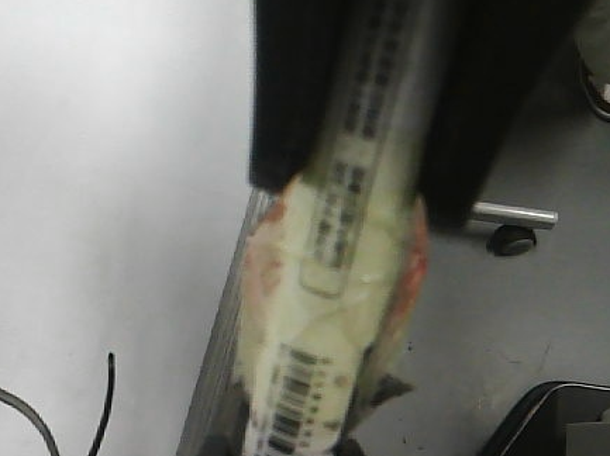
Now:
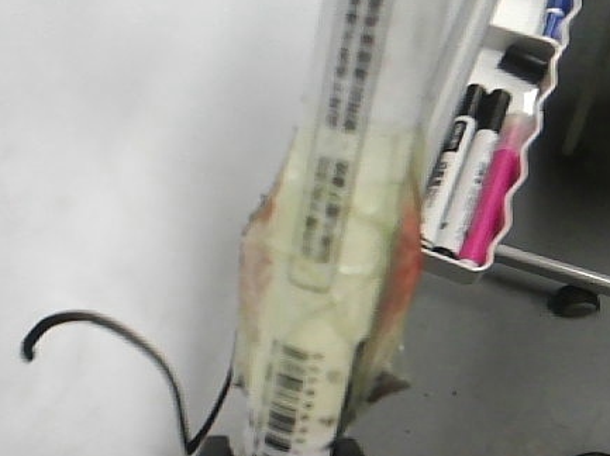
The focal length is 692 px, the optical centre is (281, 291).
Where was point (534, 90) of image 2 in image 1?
hidden
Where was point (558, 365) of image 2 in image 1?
[505, 303]
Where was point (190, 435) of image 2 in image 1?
out of view
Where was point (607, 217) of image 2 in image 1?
[533, 151]
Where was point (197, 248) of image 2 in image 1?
[46, 283]
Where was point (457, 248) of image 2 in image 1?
hidden
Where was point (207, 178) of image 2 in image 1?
[44, 208]
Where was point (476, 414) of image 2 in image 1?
[434, 364]
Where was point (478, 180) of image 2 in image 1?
hidden
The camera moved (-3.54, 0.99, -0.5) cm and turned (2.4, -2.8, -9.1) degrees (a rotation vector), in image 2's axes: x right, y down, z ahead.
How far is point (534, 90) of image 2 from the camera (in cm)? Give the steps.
Same point in image 1: hidden, so can't triangulate
Estimated depth ≈ 49.8 cm
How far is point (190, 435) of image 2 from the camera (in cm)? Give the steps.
Same point in image 1: out of view, so can't triangulate
Estimated depth ≈ 22.9 cm
